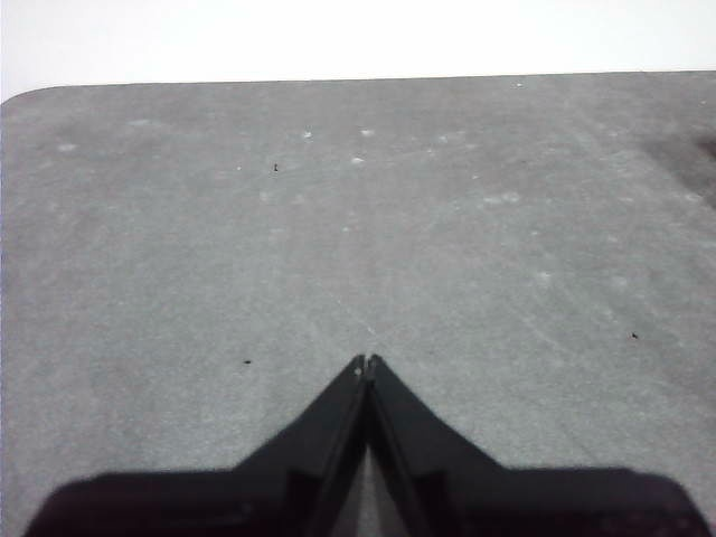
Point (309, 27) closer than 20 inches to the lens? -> no
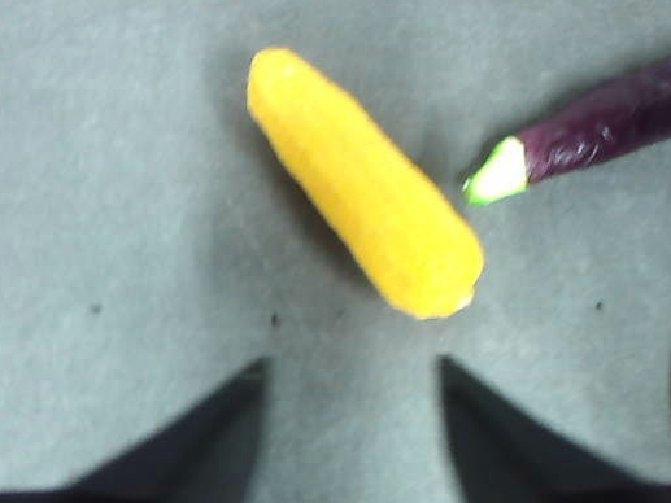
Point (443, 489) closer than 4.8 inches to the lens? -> no
